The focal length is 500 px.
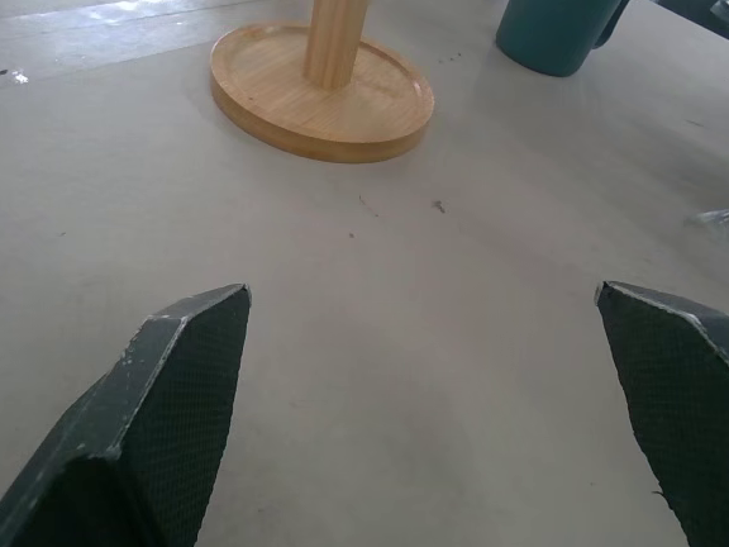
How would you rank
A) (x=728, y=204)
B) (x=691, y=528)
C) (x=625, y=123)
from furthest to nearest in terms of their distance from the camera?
1. (x=625, y=123)
2. (x=728, y=204)
3. (x=691, y=528)

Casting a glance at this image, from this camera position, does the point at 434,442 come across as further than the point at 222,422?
Yes

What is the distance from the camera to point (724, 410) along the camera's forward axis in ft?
0.213

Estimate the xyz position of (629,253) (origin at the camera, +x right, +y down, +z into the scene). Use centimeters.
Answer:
(14.0, -1.0, 25.8)

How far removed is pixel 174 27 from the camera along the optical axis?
0.304 m

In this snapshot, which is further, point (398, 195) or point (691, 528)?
point (398, 195)

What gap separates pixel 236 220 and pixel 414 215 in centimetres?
8.3

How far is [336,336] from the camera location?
0.595 feet

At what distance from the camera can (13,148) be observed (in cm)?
20.6

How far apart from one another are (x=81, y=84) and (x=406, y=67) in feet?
0.595

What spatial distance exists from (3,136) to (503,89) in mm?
300

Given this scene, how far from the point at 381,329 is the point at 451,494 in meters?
0.062

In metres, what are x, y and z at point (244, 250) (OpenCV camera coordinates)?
(-0.047, -0.009, 0.199)

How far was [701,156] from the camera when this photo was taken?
0.359 metres

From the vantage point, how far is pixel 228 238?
20.0cm

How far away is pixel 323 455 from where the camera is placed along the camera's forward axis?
0.151 m

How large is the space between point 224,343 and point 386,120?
20.5 centimetres

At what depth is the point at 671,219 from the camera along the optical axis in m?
0.291

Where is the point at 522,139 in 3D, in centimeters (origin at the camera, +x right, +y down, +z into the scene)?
(10.0, -8.5, 31.3)

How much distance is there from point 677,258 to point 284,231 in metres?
0.212

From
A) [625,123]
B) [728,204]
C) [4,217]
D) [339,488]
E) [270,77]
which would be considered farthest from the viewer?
[625,123]

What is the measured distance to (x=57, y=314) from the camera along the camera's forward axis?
0.530 feet

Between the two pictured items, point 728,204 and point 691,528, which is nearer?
point 691,528
